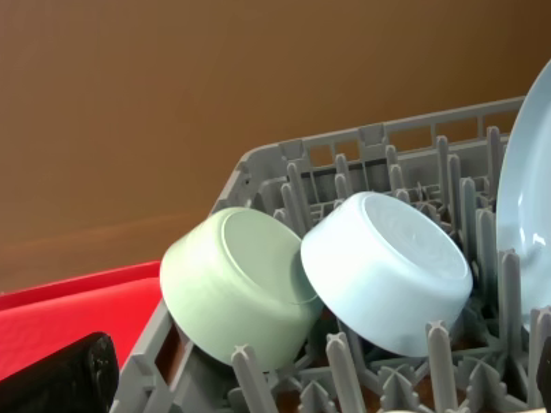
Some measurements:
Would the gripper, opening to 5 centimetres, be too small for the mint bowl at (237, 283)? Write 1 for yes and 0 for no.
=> 1
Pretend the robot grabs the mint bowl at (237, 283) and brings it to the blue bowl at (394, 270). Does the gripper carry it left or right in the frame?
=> right
